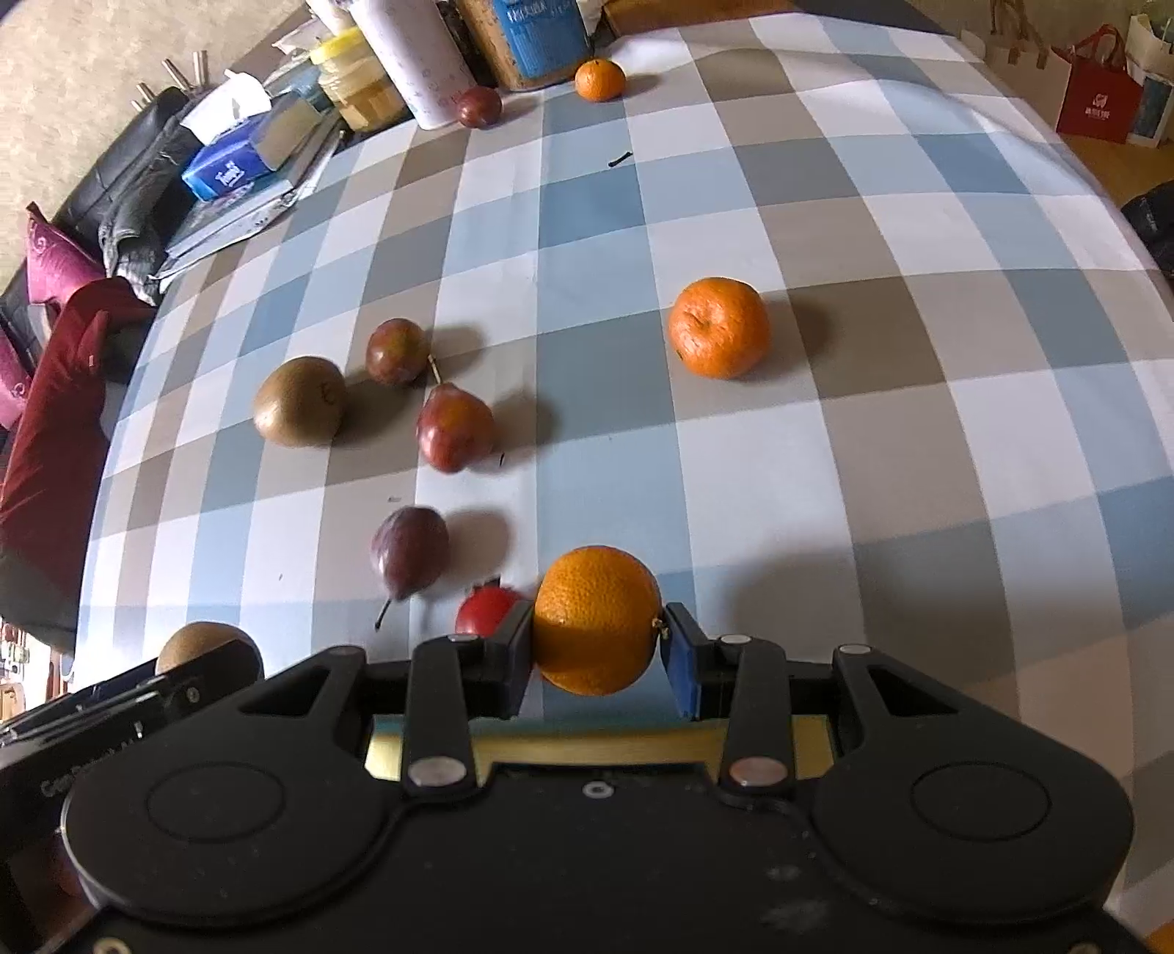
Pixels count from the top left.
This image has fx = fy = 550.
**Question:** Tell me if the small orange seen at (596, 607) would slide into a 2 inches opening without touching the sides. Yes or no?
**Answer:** Yes

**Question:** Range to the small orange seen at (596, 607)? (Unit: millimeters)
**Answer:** About 125 millimeters

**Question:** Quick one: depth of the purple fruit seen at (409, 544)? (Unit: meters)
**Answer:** About 0.216 meters

